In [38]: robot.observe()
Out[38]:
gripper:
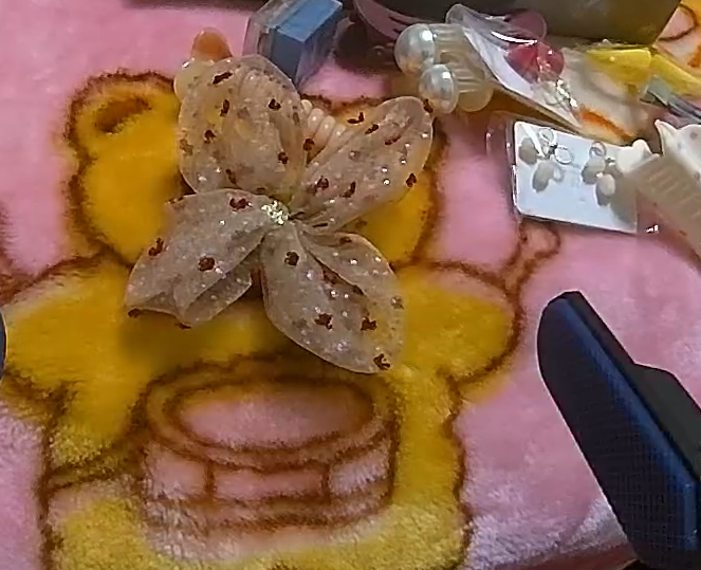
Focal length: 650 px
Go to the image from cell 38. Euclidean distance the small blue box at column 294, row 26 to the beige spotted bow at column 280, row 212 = 86 millimeters.
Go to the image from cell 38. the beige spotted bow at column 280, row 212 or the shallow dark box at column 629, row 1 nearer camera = The beige spotted bow.
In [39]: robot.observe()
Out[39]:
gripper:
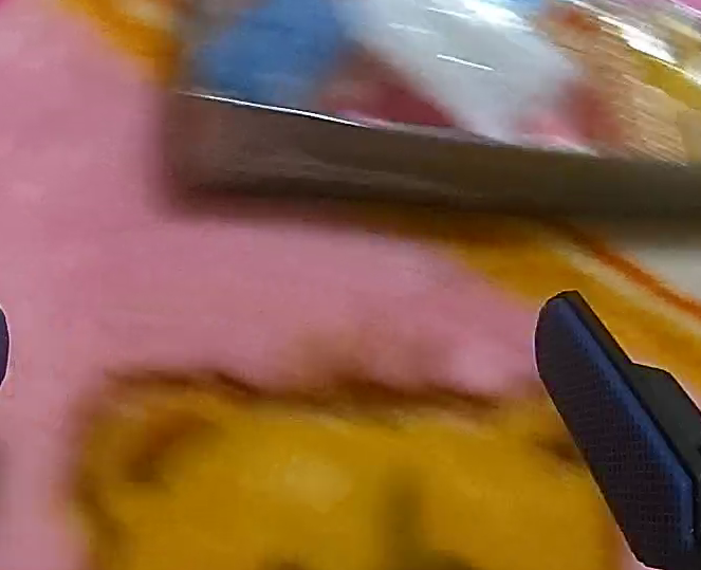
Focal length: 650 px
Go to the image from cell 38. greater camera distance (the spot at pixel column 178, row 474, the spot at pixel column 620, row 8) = The spot at pixel column 620, row 8.
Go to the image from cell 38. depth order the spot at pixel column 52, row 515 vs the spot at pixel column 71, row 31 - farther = The spot at pixel column 71, row 31.
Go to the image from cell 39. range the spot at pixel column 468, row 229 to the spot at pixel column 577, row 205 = 40 millimeters.
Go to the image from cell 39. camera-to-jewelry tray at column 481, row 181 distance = 193 millimeters.
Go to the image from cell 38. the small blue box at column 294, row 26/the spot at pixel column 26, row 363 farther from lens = The small blue box at column 294, row 26.
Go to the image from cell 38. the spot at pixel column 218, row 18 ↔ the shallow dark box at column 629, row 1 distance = 225 millimeters.
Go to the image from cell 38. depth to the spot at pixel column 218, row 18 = 273 millimeters.
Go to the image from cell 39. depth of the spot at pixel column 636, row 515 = 82 millimeters.
